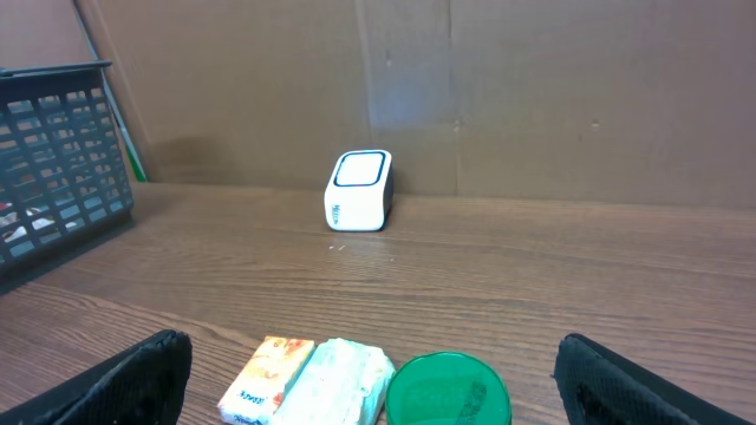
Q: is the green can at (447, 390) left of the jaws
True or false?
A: False.
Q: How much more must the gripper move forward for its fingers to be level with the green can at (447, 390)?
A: 75 mm along the approach axis.
